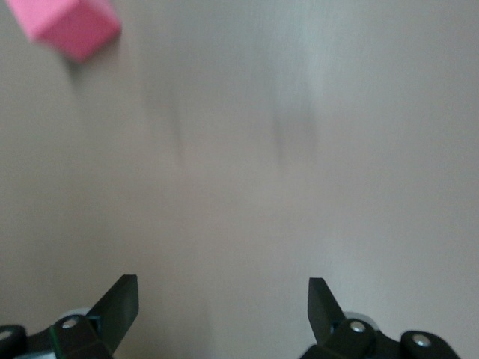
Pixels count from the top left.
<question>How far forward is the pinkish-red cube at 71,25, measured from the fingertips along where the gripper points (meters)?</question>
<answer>0.103 meters in the pointing direction.</answer>
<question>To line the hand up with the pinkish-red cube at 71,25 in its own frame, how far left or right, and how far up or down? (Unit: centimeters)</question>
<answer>Move 13.9 centimeters to the left and 19.1 centimeters up.</answer>
